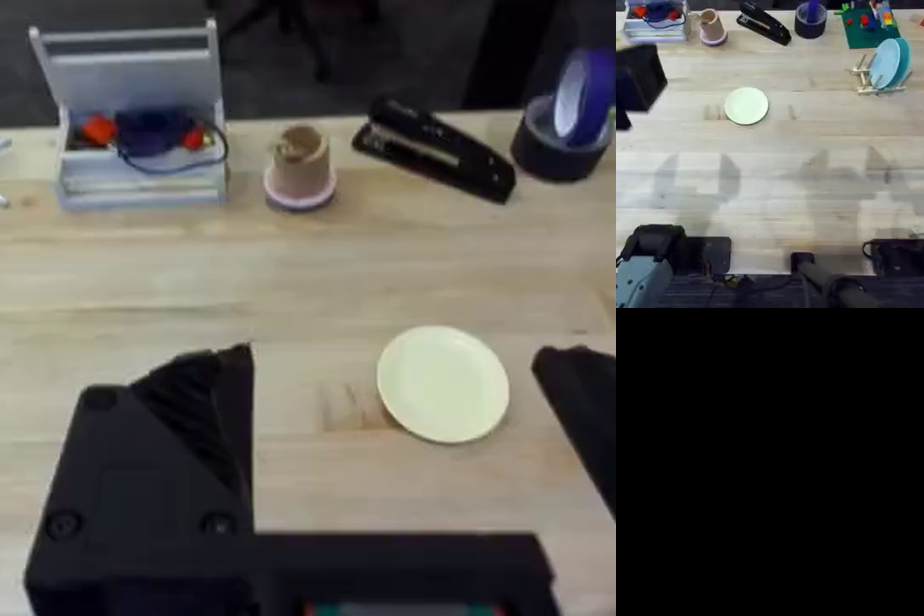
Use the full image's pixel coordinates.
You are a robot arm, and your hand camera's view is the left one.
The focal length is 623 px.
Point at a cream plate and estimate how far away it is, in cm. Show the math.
Position in the image: (445, 385)
Edge pixels: (377, 385), (508, 385)
Size in pixels = 508 − 377 = 131 px
Real size ≈ 11.5 cm
Distance = focal length × real size ÷ size in pixels = 623 × 11.5 ÷ 131 = 54.7 cm
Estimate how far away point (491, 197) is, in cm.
67.5
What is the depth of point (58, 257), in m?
0.653
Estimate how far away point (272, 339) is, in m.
0.592
